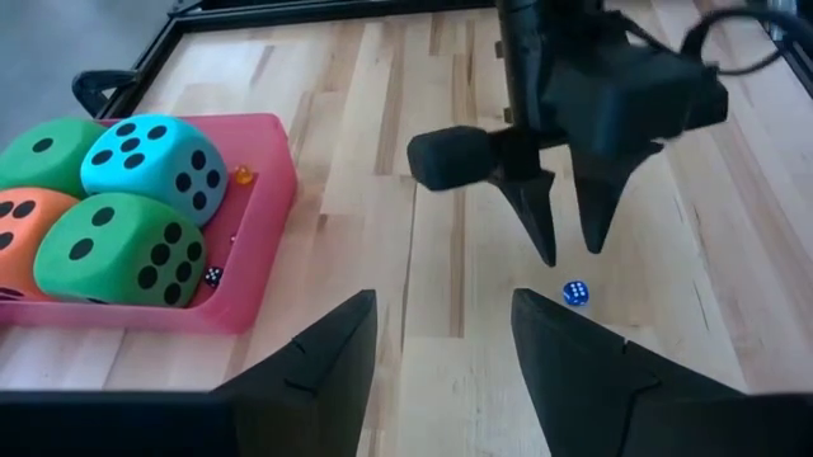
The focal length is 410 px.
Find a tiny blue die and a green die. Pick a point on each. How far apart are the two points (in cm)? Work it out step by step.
Tiny blue die: pixel (577, 296), depth ≈ 29.0 cm
Green die: pixel (122, 248), depth ≈ 27.6 cm
Difference in the image plane ≈ 31.4 cm
Depth difference = 29.0 - 27.6 = 1.4 cm
Straight-line distance = √(difference in the image plane² + depth difference²) = √(31.4² + 1.4²) = 31.4 cm
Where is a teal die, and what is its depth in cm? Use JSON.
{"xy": [154, 159], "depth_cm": 32.1}
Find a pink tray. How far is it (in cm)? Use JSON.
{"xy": [247, 135], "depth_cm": 37.4}
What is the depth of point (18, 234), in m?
0.29
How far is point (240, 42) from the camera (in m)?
0.55
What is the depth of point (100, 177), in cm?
31.9
